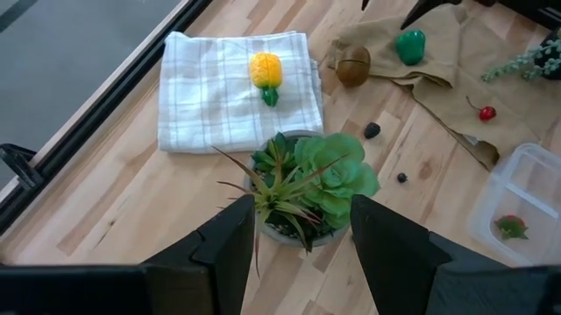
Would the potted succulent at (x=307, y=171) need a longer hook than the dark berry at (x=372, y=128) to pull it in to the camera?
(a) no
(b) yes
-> (a) no
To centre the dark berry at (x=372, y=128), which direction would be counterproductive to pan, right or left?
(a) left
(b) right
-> (a) left
